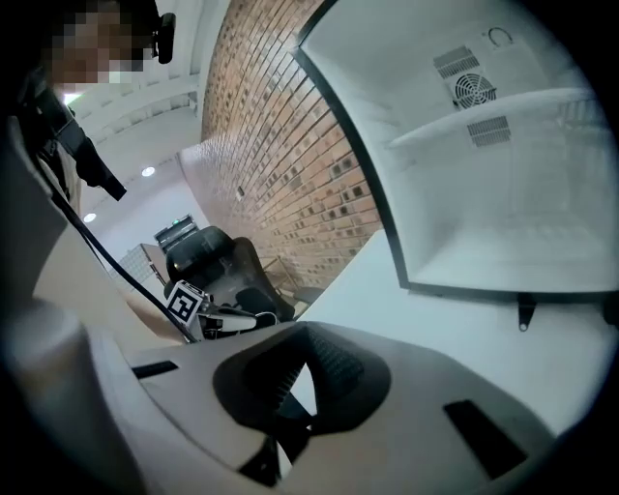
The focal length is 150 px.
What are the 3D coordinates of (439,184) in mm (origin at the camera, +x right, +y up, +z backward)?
(288, 138, -242)

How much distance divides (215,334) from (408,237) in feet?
1.33

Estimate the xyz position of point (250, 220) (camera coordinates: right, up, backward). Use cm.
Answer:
(-66.4, 29.7, -158.8)

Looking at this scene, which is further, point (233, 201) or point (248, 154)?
point (233, 201)

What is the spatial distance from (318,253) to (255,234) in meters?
1.01

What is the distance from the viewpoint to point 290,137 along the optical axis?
1.988ft

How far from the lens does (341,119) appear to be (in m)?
0.15

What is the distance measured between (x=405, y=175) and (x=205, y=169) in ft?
8.83

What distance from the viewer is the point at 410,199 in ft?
0.64

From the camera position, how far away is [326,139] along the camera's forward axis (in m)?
0.50

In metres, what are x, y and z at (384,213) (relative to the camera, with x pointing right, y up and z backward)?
(0.109, 0.048, -0.192)

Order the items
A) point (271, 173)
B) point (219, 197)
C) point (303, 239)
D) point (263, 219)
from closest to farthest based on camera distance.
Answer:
point (271, 173) → point (303, 239) → point (263, 219) → point (219, 197)

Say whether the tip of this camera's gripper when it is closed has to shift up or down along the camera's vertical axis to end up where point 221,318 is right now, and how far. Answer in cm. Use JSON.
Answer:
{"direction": "down", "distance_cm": 9.7}

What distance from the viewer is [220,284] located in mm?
646

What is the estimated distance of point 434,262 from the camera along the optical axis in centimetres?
20.5

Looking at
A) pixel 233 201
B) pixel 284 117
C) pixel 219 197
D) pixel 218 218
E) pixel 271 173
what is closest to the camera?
pixel 284 117

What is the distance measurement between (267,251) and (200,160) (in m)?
1.91

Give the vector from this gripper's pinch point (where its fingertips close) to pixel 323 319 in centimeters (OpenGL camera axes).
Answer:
(4.2, -11.4, -20.8)

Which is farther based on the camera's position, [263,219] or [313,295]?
[263,219]

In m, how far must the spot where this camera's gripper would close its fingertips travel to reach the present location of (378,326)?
0.20

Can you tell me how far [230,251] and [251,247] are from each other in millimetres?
114

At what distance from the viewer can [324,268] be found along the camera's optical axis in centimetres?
105.2

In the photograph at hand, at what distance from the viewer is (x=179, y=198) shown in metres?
4.17

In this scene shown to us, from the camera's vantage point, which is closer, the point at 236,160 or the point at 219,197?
the point at 236,160

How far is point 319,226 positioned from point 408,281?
65.5 centimetres

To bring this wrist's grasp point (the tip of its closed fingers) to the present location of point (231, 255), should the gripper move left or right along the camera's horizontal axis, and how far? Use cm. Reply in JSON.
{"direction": "left", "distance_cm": 38.1}

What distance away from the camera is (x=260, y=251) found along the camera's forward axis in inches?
76.16
